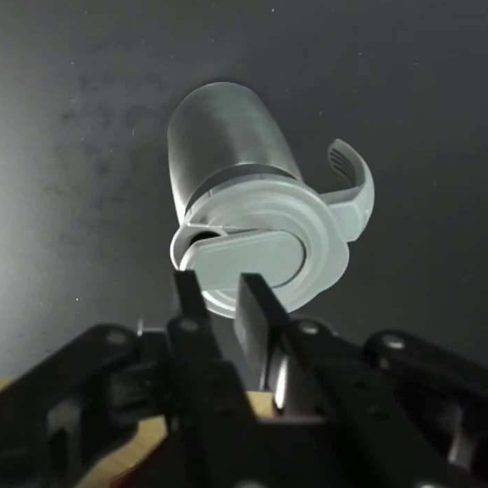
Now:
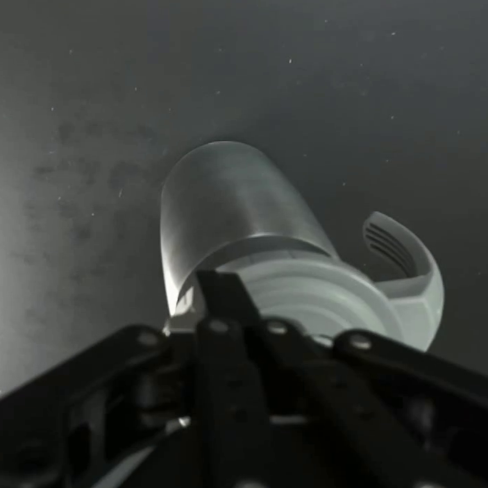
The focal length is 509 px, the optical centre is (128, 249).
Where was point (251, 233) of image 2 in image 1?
[237, 162]
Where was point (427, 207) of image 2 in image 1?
[391, 128]
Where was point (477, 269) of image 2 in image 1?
[433, 179]
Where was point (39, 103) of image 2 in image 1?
[61, 59]
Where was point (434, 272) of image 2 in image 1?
[367, 183]
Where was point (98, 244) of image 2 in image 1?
[117, 175]
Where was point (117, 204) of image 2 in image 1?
[131, 141]
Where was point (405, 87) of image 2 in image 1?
[370, 27]
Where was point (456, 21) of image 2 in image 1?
out of view
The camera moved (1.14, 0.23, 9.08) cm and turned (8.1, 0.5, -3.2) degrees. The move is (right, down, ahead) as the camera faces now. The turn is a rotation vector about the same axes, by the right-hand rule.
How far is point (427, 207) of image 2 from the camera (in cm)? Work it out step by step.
Match in image 1: (391, 128)
Lens distortion: small
With the camera's turn undone = (391, 128) rotated by (-8.1, -0.5, 3.2) degrees = (384, 217)
Disparity in x = 384 - 427 = -43 px
Pixels from centre = 384 - 128 = 256 px
Depth = (focal length * move right - pixels from centre * move ahead) / disparity = (509 * 1.14 - 256 * 9.08) / (-43) = (580.26 - 2324.48) / (-43) = -1744.22 / (-43) = 40.6 cm
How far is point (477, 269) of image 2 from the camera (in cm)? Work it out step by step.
Match in image 1: (433, 179)
Lens distortion: small
With the camera's turn undone = (433, 179) rotated by (-8.1, -0.5, 3.2) degrees = (426, 268)
Disparity in x = 426 - 477 = -51 px
Pixels from centre = 426 - 128 = 298 px
Depth = (focal length * move right - pixels from centre * move ahead) / disparity = (509 * 1.14 - 298 * 9.08) / (-51) = (580.26 - 2705.84) / (-51) = -2125.58 / (-51) = 41.7 cm
